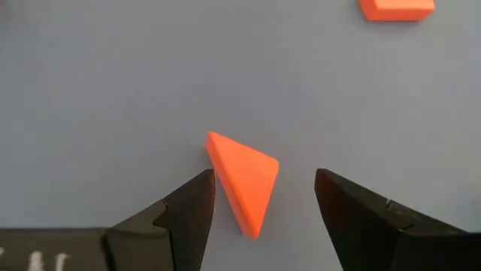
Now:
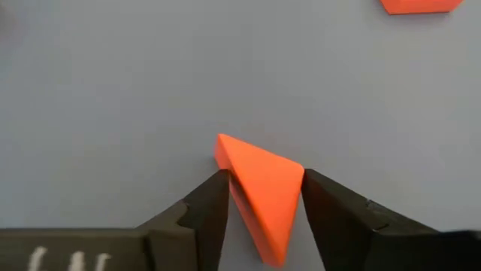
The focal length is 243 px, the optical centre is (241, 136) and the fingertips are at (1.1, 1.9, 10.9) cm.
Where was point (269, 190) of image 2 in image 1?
[251, 181]
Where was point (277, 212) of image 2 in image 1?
[257, 199]
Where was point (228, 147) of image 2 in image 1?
[217, 144]
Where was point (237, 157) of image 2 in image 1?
[225, 153]
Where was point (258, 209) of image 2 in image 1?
[241, 196]
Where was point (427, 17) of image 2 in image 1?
[400, 25]
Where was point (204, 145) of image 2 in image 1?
[196, 138]
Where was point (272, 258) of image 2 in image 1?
[250, 232]
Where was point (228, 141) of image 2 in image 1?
[217, 138]
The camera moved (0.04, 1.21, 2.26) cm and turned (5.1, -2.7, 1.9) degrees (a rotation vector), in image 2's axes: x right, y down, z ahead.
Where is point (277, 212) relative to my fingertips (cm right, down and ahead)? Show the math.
In image 1: (257, 199)
Lens distortion: small
Without the rotation = (257, 199) rotated by (-5.1, 2.7, -1.9) degrees = (272, 222)
Disparity in y = 222 - 212 = 10 px
Pixels from centre = 222 - 136 = 86 px
Depth = (focal length · move down - pixels from centre · move ahead) / disparity = (243 · 1.21 - 86 · 2.26) / 10 = (294.03 - 194.36) / 10 = 99.67 / 10 = 10.0 cm
Right of the camera = (x - centre x) · depth / focal length = (277 - 241) · 10.0 / 243 = 1.5 cm
Down from the camera = (y - centre y) · depth / focal length = (212 - 136) · 10.0 / 243 = 3.1 cm
From the fingertips = (right, down, depth) - fingertips = (1.5, 3.1, 10.0) - (1.1, 1.9, 10.9) = (0.4, 1.2, -0.9) cm
If I closed now, would that point be between the fingertips? yes
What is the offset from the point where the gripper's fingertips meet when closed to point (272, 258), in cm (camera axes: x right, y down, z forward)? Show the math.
In image 1: (250, 232)
Lens distortion: small
Without the rotation = (250, 232) rotated by (-5.1, 2.7, -1.9) degrees = (266, 258)
Disparity in x = 266 - 272 = -6 px, too small to triangulate
Depth ≈ 9.3 cm
Right of the camera = (x - centre x) · depth / focal length = (272 - 241) · 9.3 / 243 = 1.2 cm
Down from the camera = (y - centre y) · depth / focal length = (258 - 136) · 9.3 / 243 = 4.7 cm
From the fingertips = (right, down, depth) - fingertips = (1.2, 4.7, 9.3) - (1.1, 1.9, 10.9) = (0.1, 2.8, -1.6) cm
If I closed now, would that point be between the fingertips? no
